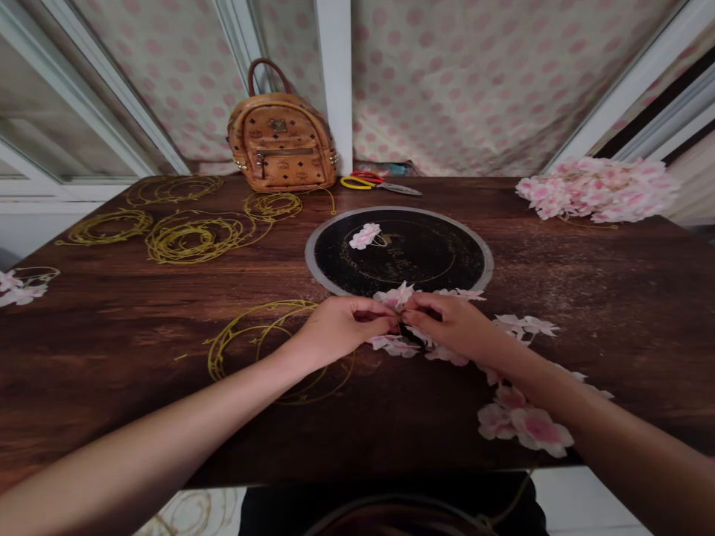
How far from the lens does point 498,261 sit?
379 mm

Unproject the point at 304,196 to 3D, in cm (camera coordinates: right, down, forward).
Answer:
(-12.0, -21.6, 52.4)

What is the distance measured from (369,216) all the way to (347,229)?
0.224 ft

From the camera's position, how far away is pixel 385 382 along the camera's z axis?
0.25 m

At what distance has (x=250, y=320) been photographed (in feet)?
1.00

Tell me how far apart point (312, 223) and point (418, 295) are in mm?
289

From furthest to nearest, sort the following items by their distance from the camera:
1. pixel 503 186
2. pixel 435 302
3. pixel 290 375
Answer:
pixel 503 186 > pixel 435 302 > pixel 290 375

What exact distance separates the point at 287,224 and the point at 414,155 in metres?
0.52

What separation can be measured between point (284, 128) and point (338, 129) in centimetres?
13.1

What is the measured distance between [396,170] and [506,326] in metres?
0.63

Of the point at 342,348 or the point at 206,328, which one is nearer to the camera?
the point at 342,348

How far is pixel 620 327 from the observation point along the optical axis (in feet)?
0.98

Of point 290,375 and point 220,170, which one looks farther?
point 220,170

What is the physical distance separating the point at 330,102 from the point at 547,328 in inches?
24.87

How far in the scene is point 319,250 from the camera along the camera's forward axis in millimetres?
397

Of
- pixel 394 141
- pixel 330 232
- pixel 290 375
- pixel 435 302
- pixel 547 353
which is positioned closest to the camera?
pixel 290 375

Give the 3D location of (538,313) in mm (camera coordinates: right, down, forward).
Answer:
(247, 82, 312)

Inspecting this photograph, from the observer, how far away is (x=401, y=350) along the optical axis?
0.26 metres

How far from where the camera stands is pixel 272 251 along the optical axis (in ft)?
1.29

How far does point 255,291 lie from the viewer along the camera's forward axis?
337 mm

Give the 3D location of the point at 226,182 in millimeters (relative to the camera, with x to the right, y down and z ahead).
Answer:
(-322, -279, 574)

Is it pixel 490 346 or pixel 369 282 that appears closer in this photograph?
pixel 490 346

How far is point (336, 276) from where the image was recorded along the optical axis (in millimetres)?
358
